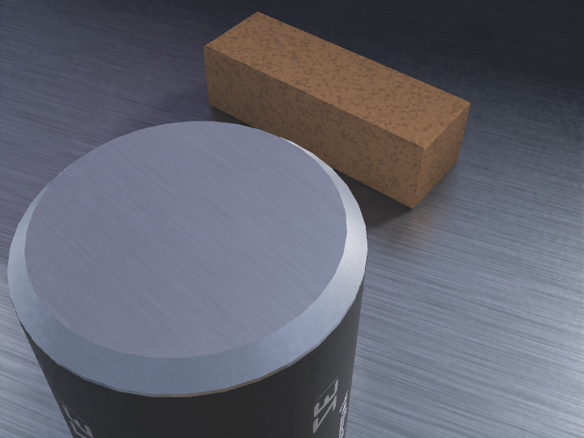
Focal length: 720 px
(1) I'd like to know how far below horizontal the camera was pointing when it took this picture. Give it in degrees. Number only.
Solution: 47
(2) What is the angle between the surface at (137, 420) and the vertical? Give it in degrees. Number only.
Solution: 0
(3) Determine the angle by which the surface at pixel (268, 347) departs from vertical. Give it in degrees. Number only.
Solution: 45
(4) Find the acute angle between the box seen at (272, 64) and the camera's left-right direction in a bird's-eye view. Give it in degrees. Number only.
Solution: 38
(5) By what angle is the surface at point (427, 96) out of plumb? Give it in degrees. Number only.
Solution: 90
